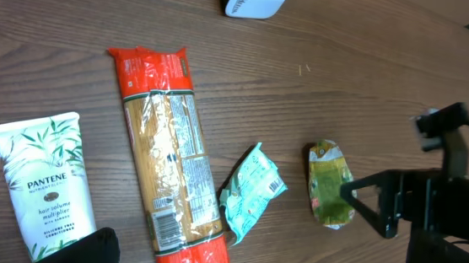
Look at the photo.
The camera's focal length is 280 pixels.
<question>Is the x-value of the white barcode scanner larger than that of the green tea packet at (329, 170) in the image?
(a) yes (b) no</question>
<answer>(b) no</answer>
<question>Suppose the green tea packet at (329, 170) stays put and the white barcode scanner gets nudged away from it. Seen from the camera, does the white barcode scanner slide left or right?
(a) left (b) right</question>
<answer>(a) left</answer>
